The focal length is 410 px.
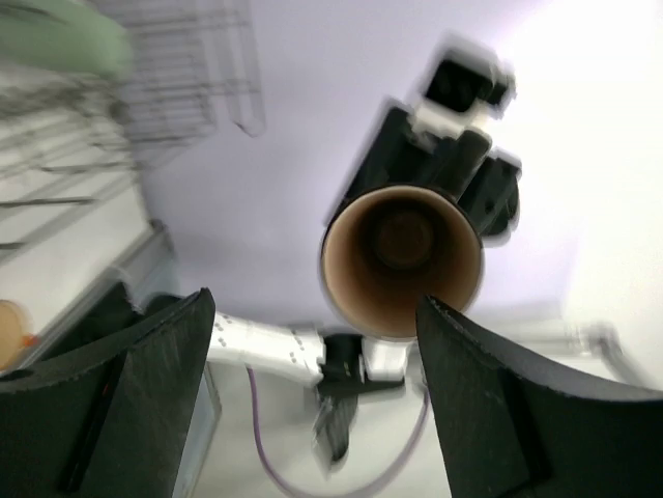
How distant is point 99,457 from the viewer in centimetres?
7.8

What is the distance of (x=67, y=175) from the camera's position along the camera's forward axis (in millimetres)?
554

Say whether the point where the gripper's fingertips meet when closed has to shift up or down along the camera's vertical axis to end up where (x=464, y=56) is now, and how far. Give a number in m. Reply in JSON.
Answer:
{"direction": "up", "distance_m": 0.149}

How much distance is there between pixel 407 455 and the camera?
33.46 inches

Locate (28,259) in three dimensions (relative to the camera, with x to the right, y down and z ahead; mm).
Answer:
(-361, 10, 480)

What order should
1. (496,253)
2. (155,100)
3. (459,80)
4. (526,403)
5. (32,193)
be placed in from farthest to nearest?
1. (496,253)
2. (155,100)
3. (32,193)
4. (459,80)
5. (526,403)

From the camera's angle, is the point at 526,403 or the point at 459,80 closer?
the point at 526,403

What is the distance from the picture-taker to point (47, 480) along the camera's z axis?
0.07m

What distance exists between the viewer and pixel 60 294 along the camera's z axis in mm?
530

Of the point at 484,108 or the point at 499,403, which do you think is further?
the point at 484,108

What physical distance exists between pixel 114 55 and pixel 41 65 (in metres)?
0.07

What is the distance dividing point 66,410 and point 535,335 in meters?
1.01

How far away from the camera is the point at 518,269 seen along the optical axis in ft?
2.75

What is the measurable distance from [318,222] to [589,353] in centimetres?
72.1

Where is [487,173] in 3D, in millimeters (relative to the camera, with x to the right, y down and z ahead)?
(102, -50, 261)

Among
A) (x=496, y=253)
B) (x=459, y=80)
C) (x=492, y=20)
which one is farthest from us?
(x=496, y=253)

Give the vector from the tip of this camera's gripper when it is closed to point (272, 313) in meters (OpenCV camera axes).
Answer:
(-0.122, 0.122, 0.764)

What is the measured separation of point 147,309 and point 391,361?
34.0 centimetres

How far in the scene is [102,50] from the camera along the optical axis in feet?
1.31

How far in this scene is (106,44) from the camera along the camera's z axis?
0.40 meters

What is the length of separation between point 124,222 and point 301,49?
1.357 feet

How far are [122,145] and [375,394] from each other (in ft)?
1.93

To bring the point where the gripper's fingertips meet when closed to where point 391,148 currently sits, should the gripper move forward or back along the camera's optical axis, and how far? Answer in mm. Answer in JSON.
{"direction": "forward", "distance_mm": 119}

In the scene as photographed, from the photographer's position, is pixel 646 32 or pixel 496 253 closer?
pixel 646 32

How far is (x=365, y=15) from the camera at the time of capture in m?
0.61

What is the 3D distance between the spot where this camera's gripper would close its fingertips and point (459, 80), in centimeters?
21.0

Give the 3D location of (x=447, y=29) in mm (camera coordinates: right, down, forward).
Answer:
(180, -342, 619)
